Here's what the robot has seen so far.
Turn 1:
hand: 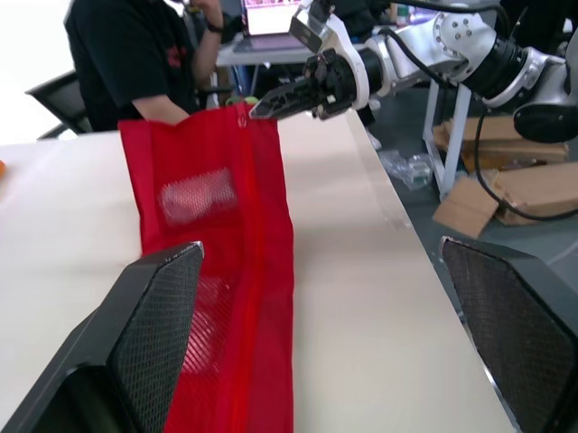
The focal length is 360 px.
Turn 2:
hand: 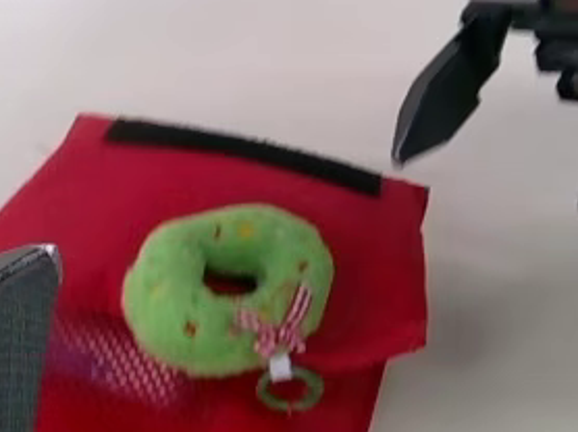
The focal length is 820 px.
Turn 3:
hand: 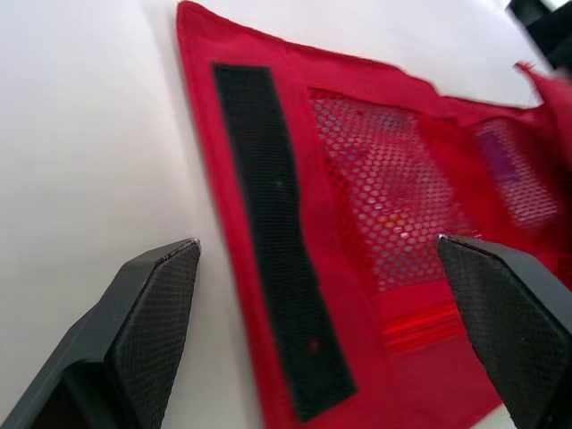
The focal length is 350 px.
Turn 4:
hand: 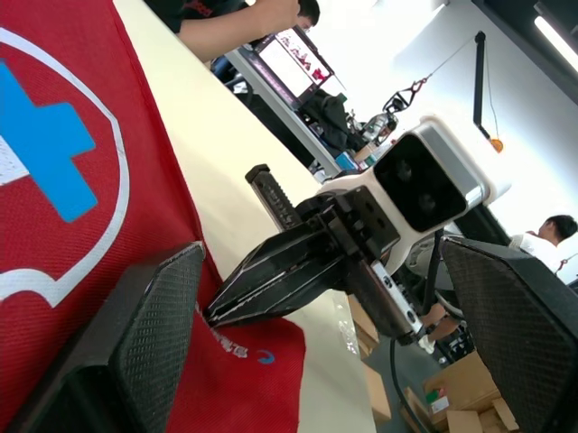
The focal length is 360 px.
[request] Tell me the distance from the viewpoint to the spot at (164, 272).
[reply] 7.3 centimeters
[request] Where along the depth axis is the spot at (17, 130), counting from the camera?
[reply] 7.5 centimeters
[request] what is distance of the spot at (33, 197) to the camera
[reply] 7.3 centimeters
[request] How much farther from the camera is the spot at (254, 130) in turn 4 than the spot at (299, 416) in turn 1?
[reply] 29.6 centimeters
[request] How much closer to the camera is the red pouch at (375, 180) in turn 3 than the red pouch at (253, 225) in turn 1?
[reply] 21.8 centimeters
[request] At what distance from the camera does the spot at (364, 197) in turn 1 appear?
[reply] 45.4 centimeters
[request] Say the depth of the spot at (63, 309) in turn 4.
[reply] 7.3 centimeters
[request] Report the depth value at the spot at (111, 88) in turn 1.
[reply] 88.2 centimeters
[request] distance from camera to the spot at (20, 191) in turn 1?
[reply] 55.5 centimeters
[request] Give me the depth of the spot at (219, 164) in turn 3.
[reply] 11.4 centimeters
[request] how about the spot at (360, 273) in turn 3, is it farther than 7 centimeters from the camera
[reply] Yes
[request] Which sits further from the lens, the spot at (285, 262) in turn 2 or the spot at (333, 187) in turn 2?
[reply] The spot at (333, 187) in turn 2
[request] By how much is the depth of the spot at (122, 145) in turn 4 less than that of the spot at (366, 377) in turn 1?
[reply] 16.4 centimeters
